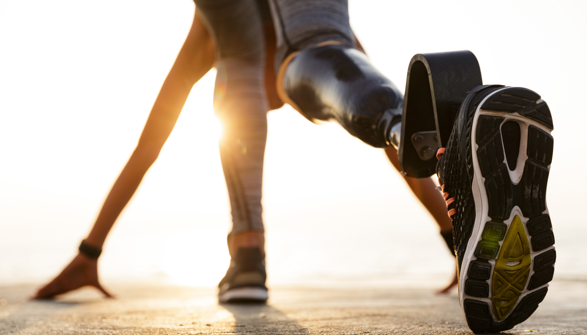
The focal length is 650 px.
range to the shoelace at [442, 187]: 0.790 meters
the white midsole at [485, 208] camera distance: 0.710 meters
distance from camera to the yellow tread on sole at [510, 269]: 0.707 meters
the running shoe at [500, 203] to the black mesh shoe upper at [461, 170] straight line: 0.059 meters
camera range to the black mesh shoe upper at [461, 170]: 0.738 meters
